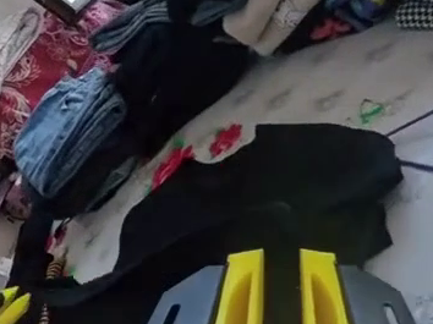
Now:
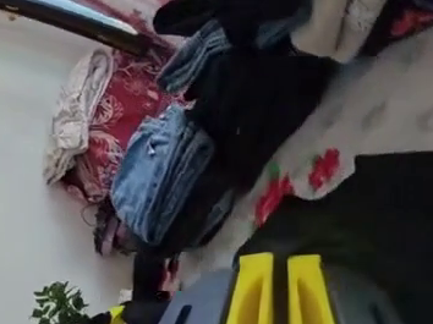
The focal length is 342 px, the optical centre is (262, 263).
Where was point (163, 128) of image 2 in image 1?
[80, 88]
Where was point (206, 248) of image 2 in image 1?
[97, 213]
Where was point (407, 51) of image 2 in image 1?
[319, 53]
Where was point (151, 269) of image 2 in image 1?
[36, 232]
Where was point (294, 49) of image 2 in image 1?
[222, 32]
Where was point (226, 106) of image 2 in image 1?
[147, 74]
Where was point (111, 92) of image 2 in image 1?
[33, 52]
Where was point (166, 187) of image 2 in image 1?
[72, 142]
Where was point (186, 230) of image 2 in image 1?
[81, 194]
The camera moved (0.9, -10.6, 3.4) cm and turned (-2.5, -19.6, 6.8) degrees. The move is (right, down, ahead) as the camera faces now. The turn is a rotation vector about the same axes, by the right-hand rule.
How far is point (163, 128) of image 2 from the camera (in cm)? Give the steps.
Match in image 1: (80, 88)
Lens distortion: too large to triangulate
Depth by eye ≈ 85.9 cm
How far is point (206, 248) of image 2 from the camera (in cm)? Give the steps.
Match in image 1: (97, 213)
Lens distortion: too large to triangulate
Depth by eye ≈ 101.4 cm
